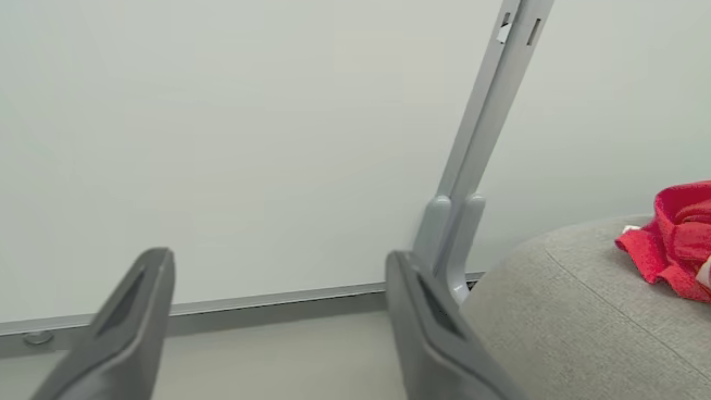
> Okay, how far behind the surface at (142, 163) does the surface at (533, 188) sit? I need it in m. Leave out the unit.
0.304
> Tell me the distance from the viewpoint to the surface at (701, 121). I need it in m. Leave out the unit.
0.998
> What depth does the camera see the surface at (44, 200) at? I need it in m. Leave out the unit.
0.562
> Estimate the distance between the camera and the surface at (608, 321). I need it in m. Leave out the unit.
0.468
